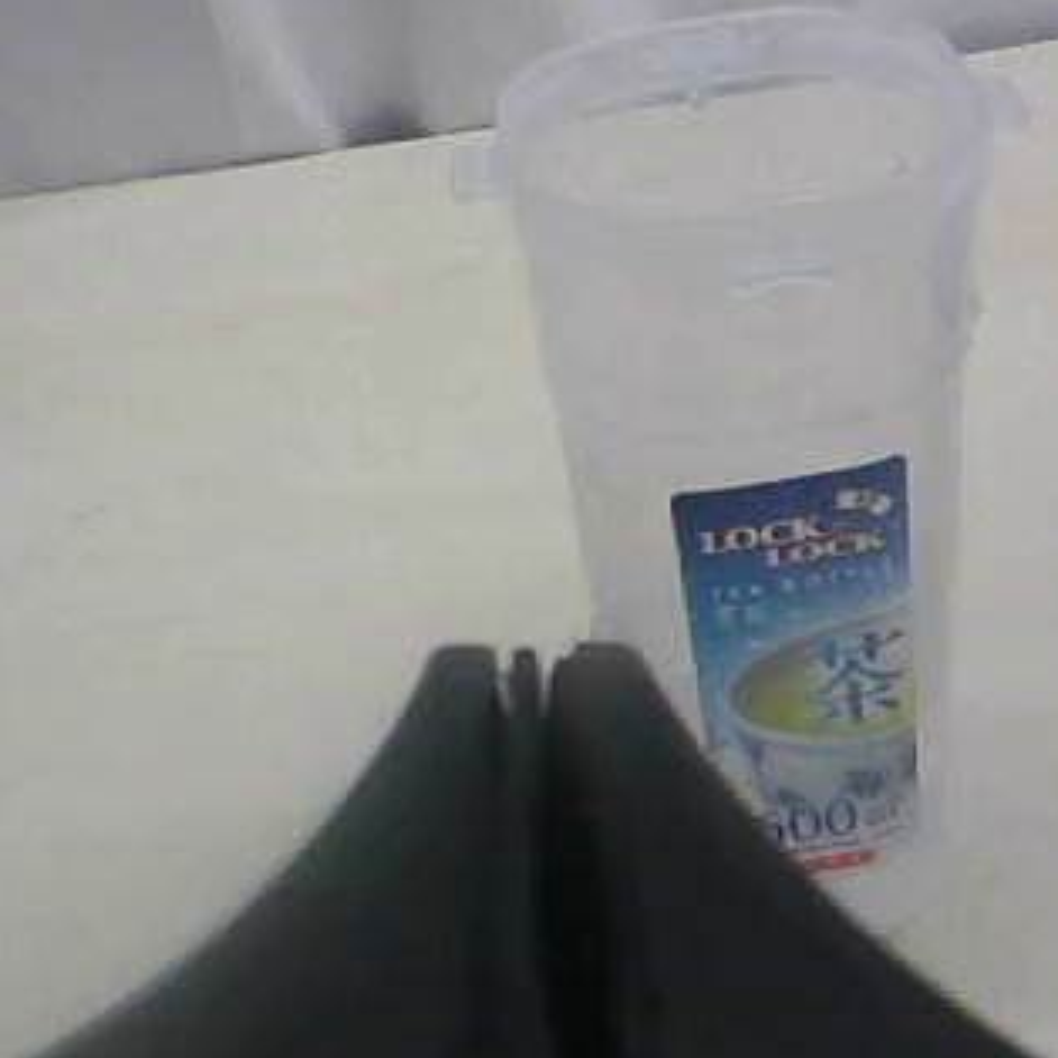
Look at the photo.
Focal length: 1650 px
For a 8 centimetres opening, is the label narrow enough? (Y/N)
Y.

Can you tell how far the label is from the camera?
27.7 centimetres.

